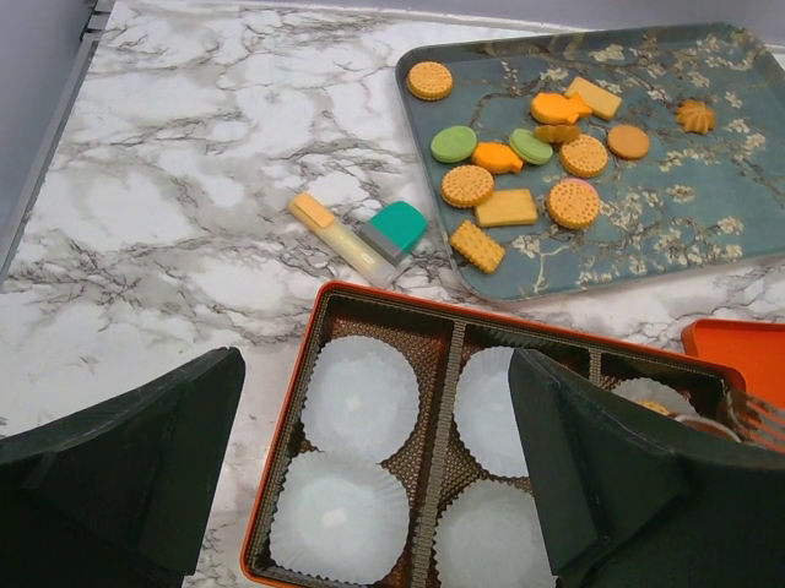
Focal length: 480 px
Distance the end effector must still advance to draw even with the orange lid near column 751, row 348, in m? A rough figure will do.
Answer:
I'd say 0.15m.
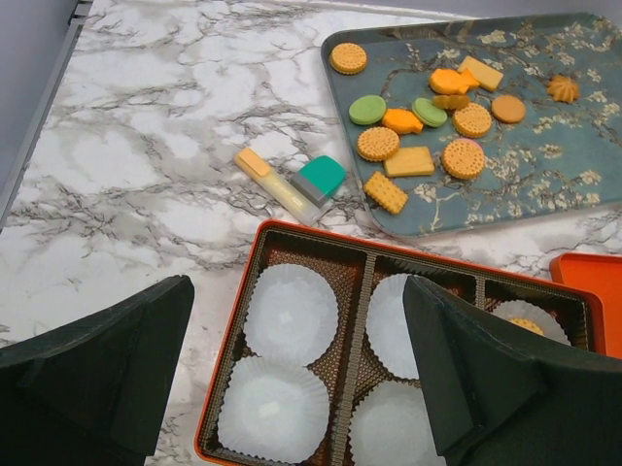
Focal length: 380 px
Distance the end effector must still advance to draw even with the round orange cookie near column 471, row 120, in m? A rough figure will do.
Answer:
I'd say 0.32m.
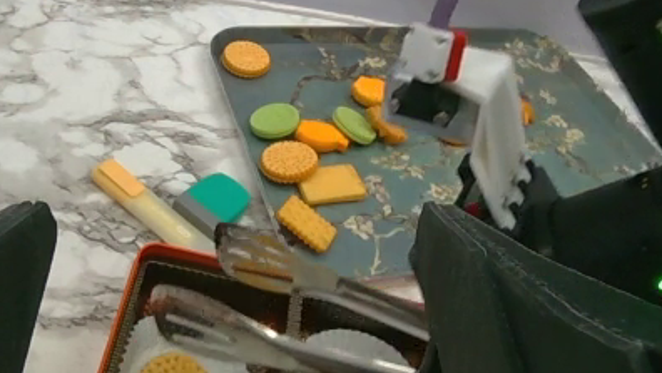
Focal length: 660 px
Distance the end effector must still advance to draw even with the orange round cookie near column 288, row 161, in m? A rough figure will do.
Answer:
I'd say 0.26m.
